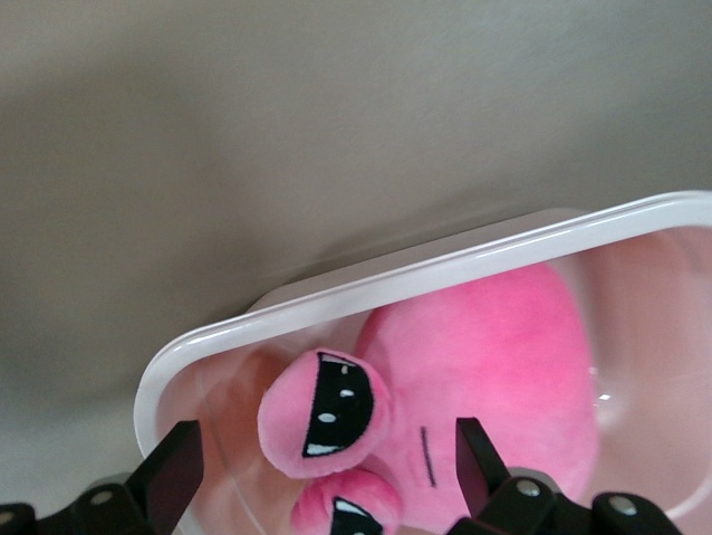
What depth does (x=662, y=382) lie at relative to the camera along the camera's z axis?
0.297 metres

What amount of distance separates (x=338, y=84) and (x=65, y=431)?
0.382 metres

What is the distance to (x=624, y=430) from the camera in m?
0.330

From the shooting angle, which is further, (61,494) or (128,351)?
(61,494)

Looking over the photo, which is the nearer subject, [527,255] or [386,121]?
[527,255]

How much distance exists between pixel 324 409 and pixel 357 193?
161mm

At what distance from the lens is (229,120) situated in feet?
1.028

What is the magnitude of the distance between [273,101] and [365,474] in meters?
0.257

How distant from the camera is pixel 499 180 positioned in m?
0.315

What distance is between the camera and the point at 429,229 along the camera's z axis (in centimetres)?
32.7

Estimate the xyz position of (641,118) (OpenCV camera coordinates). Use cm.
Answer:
(20.1, -10.4, 30.0)

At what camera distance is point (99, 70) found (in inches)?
12.11

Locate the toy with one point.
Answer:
[479,380]

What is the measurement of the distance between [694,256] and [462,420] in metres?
0.170

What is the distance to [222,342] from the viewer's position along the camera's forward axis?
0.209 metres

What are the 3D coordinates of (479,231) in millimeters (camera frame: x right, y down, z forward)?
(92, -27, 320)

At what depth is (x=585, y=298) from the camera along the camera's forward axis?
1.106 feet

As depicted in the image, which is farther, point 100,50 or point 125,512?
point 100,50
